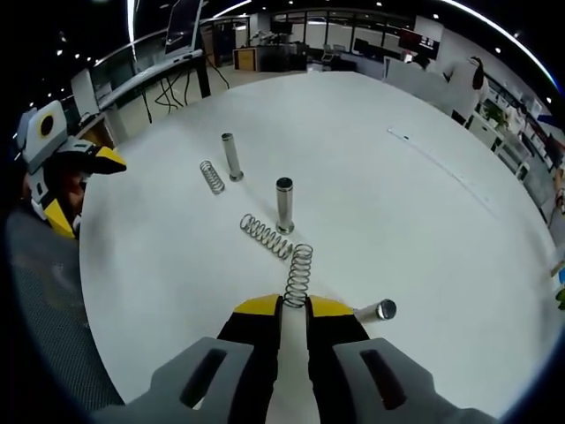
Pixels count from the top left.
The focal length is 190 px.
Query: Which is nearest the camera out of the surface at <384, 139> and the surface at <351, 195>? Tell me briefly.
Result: The surface at <351, 195>, by the look of it.
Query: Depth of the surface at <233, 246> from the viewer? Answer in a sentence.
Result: Its depth is about 16.0 cm.
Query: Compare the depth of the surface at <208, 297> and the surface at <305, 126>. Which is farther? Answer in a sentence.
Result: The surface at <305, 126> sits farther back.
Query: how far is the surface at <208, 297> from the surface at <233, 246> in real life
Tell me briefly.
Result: 5.1 cm
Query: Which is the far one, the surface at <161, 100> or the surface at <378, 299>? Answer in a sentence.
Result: It's the surface at <161, 100>.
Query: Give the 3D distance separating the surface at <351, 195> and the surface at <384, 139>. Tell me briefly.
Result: Around 17.4 cm.
